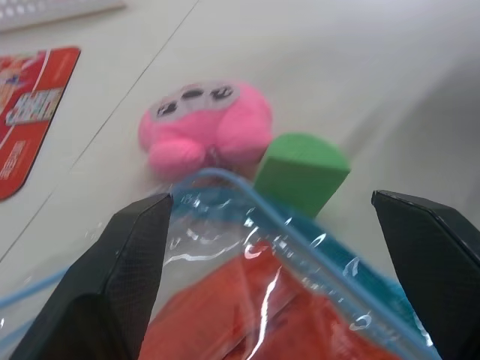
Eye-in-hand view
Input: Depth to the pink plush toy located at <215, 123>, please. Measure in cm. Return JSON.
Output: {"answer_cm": 18.3}
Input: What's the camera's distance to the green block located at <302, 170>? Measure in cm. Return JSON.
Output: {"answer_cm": 16.3}
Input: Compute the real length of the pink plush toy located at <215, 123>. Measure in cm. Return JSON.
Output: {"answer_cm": 9.4}
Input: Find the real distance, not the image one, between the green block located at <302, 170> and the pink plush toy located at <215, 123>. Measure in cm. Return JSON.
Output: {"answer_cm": 6.1}
